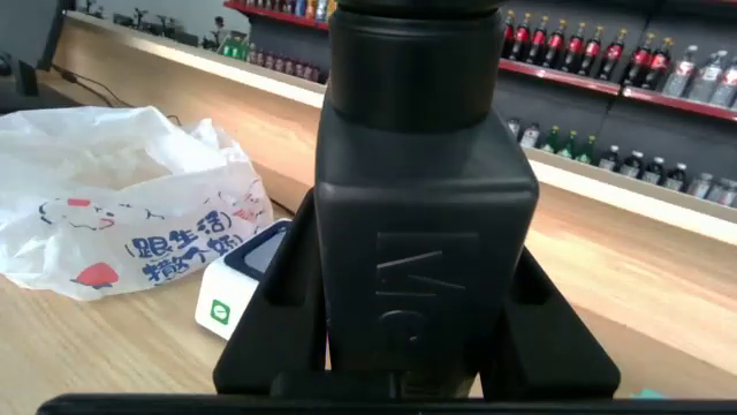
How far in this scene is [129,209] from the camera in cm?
31.9

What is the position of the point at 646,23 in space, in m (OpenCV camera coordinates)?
(1.184, -0.779, 1.571)

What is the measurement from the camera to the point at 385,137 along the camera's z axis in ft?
0.22

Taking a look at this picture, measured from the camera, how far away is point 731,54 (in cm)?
146.7

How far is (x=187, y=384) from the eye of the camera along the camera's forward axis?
0.947 feet

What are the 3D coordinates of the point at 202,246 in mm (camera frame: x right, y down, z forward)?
(-166, 39, 378)

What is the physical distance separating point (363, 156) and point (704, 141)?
209.5cm

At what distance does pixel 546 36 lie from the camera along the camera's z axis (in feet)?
5.67

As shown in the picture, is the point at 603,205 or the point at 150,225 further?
the point at 603,205

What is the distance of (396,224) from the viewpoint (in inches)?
2.39

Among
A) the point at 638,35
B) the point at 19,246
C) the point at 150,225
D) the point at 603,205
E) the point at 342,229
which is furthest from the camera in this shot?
the point at 638,35

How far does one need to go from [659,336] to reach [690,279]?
0.08 meters

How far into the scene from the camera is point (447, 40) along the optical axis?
5.8 centimetres

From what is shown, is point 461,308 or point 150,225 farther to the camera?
point 150,225

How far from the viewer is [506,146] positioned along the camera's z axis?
0.217 ft

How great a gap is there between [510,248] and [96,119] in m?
0.51

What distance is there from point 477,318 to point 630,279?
1.629 feet
